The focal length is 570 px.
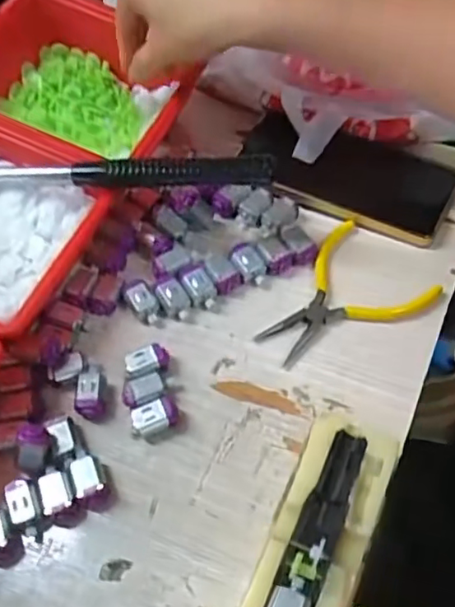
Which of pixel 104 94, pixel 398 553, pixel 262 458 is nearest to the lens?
pixel 262 458

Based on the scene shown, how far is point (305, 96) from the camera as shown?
1.383 feet

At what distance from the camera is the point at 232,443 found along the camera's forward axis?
344 millimetres

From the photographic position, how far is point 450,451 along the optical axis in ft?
1.530

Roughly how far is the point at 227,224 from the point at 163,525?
23.4 centimetres

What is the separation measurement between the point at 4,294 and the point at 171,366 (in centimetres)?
11.6

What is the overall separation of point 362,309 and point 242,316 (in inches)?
3.21

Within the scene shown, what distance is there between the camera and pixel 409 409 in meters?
0.350

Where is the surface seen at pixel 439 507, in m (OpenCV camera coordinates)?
(0.163, 0.157, 0.424)

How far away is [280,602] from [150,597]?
0.257 feet

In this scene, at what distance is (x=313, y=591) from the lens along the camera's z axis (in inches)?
10.63

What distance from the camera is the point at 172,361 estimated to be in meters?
0.377

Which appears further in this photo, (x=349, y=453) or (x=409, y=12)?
(x=409, y=12)

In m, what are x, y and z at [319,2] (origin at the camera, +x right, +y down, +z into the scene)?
(0.052, -0.169, 0.354)

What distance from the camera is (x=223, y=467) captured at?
1.098ft

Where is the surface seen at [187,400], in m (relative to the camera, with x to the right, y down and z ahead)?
(-0.026, 0.064, 0.364)

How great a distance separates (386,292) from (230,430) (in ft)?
0.486

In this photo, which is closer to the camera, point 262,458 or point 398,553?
point 262,458

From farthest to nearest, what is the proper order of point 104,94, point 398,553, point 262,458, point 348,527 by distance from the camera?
point 104,94
point 398,553
point 262,458
point 348,527

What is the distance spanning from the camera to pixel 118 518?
31.8cm

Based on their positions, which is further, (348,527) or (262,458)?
(262,458)

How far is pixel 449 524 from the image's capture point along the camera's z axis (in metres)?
0.413
